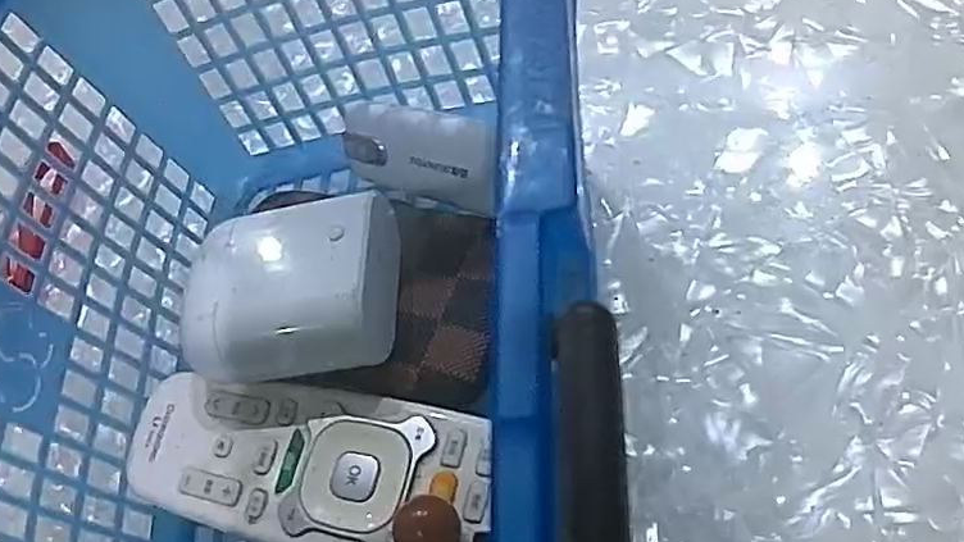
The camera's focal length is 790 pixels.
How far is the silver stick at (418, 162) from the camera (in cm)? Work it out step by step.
True span ≈ 2.8 cm
Edge pixels: (416, 201), (422, 109)
Apparent span = sqrt((422 - 416)^2 + (201 - 109)^2) = 92 px
Distance from the camera = focal length * true span / apparent span = 790 * 2.8 / 92 = 24.0 cm
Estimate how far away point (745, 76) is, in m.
0.272
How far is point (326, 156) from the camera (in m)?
0.280
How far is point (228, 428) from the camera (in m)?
0.204
